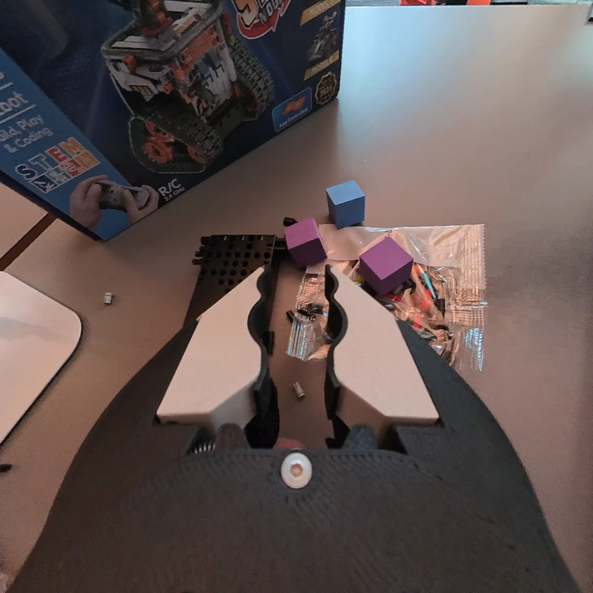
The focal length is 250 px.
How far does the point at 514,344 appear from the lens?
163 millimetres

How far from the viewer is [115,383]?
19.6cm

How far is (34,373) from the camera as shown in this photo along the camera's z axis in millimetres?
206

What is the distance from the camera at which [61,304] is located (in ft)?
0.762

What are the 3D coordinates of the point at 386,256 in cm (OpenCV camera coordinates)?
(6.0, -2.6, 16.8)

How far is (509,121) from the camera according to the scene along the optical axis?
24.5 cm

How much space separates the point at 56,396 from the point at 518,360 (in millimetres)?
331

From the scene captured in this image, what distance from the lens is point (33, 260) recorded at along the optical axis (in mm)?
268

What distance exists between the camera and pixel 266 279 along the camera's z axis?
0.400ft

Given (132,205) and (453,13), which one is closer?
(132,205)

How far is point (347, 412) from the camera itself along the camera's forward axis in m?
0.070

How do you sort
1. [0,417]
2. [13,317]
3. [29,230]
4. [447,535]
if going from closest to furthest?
[447,535] < [0,417] < [13,317] < [29,230]

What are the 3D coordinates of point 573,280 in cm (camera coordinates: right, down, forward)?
(19.2, -1.1, 17.4)

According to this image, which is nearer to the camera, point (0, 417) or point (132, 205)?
point (0, 417)

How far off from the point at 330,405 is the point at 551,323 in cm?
18.1

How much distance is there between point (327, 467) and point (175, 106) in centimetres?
27.1

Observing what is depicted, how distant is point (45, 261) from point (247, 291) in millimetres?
288
